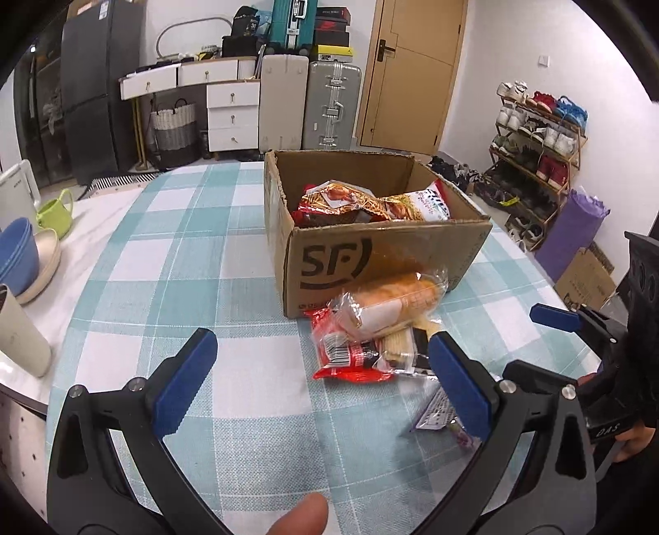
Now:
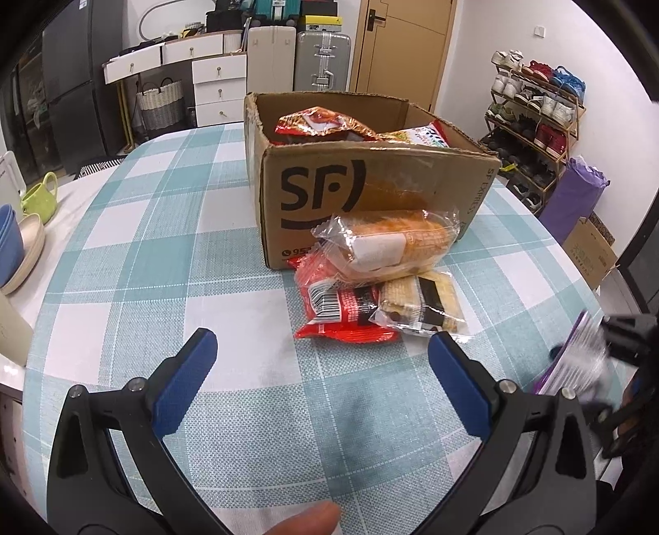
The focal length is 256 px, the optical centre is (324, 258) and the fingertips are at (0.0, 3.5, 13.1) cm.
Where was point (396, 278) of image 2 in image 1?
[394, 332]
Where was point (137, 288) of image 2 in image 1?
[166, 325]
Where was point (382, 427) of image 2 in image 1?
[377, 448]
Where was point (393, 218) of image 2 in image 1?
[393, 286]
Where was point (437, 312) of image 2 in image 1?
[427, 359]
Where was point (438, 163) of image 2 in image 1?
[434, 235]
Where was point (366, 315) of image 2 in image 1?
[370, 361]
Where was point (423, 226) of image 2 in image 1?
[416, 288]
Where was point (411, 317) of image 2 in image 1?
[406, 363]
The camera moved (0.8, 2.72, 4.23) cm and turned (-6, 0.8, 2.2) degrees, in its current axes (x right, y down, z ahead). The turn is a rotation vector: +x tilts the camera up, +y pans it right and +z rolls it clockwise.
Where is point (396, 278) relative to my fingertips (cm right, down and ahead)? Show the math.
Same point in image 1: (394, 332)
Lens distortion: too large to triangulate
Estimated depth ≈ 18.7 cm
Right of the camera = (x - centre x) × depth / focal length = (396 - 324) × 18.7 / 256 = 5.3 cm
Down from the camera = (y - centre y) × depth / focal length = (278 - 258) × 18.7 / 256 = 1.5 cm
Offset = (right, down, depth) - fingertips = (5.3, 1.5, 18.7) - (0.0, 3.5, 13.1) = (5.3, -2.0, 5.6) cm
If I closed now, would that point be between the fingertips? no
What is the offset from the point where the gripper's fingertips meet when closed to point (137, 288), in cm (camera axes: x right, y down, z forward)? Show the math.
Same point in image 1: (166, 325)
Lens distortion: too large to triangulate
Estimated depth ≈ 19.8 cm
Right of the camera ≈ -18.2 cm
Down from the camera ≈ 3.0 cm
Offset = (right, down, depth) - fingertips = (-18.2, 3.0, 19.8) - (0.0, 3.5, 13.1) = (-18.2, -0.5, 6.7) cm
If I closed now, would that point be between the fingertips? no
